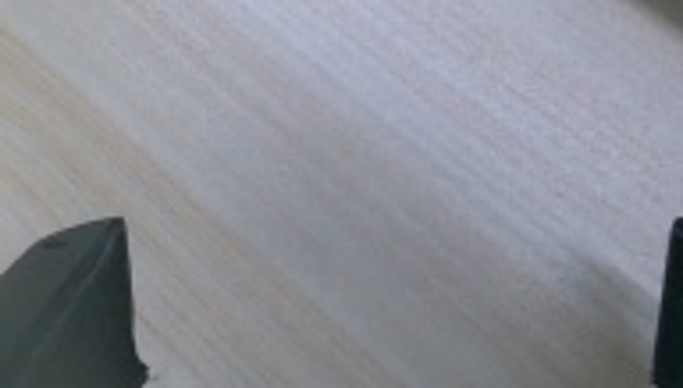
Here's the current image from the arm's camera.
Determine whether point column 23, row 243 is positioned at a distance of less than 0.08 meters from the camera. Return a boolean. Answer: False
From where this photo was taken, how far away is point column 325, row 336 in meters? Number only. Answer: 0.134
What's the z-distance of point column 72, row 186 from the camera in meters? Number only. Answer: 0.146
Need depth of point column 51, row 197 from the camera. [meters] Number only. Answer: 0.147
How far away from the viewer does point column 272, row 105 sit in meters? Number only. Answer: 0.141
